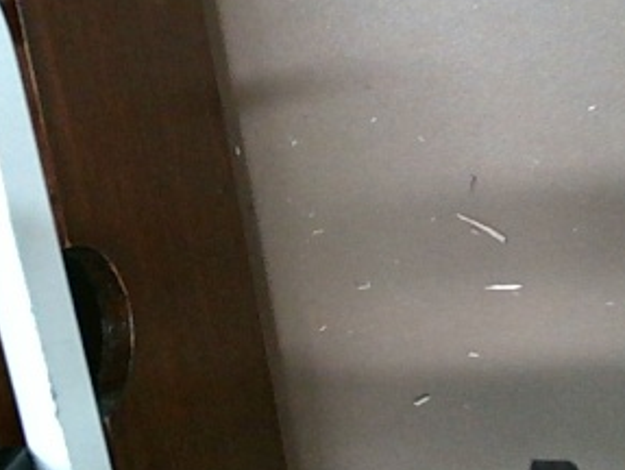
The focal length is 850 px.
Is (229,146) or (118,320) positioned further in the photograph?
(229,146)

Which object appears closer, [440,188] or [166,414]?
[166,414]

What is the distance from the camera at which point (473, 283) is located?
281 mm

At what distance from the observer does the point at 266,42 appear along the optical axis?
278mm

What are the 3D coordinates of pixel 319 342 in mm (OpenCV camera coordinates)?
(2, 38, 302)

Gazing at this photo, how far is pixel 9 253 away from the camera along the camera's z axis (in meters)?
0.136

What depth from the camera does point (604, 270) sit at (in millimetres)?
269

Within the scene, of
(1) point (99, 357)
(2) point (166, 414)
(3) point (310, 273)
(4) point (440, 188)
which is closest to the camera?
(1) point (99, 357)

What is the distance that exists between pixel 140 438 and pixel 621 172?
0.162m

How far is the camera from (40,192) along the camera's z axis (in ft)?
0.465

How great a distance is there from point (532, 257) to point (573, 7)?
0.079 metres

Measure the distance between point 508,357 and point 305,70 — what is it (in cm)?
11.7

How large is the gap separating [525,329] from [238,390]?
0.315ft

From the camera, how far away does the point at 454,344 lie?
11.37 inches

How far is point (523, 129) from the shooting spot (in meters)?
0.264

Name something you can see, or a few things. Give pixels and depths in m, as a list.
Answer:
- handle (27, 312): 0.138 m

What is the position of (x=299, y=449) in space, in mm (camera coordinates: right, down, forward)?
(-5, 80, 316)

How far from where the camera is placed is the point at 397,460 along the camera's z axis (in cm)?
30.6
